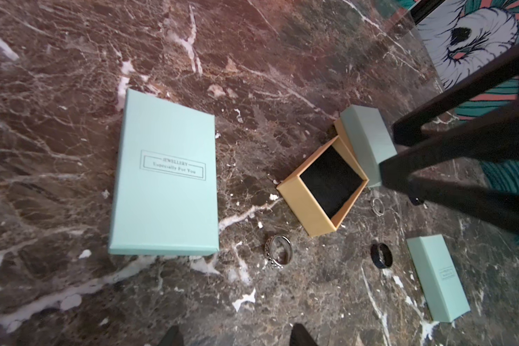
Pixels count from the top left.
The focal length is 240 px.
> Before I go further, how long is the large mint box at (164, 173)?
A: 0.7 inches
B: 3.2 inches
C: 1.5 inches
B: 3.2 inches
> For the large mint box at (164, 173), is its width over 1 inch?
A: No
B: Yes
B: Yes
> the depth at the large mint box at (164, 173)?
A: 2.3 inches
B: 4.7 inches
B: 4.7 inches
